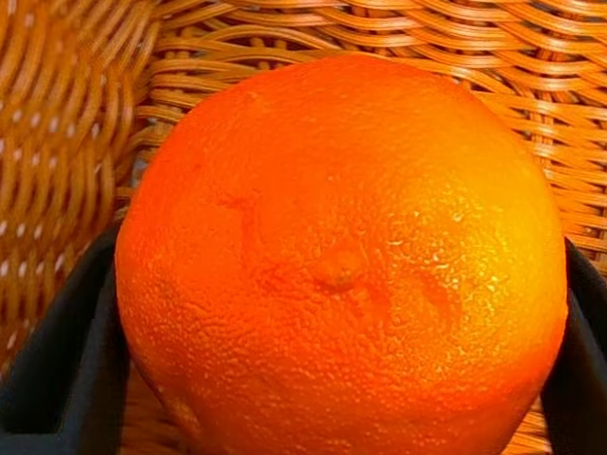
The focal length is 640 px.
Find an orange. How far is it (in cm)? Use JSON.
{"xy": [343, 256], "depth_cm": 8.2}
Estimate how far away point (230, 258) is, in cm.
8.7
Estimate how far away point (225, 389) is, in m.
0.09
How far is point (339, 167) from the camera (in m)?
0.09
